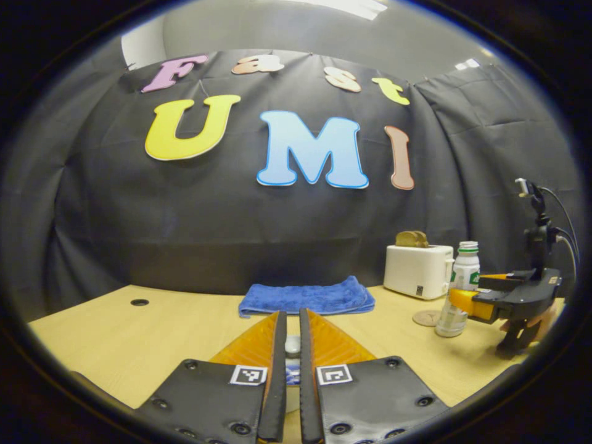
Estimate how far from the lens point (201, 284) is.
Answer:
Point (201, 284) sits about 22.1 in away.
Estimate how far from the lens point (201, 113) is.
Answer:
Point (201, 113) sits about 23.0 in away.
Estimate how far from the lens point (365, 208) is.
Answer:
Point (365, 208) sits about 25.8 in away.
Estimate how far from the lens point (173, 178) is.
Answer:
Point (173, 178) sits about 21.7 in away.
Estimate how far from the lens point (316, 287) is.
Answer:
Point (316, 287) sits about 23.4 in away.
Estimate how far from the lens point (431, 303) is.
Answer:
Point (431, 303) sits about 16.7 in away.
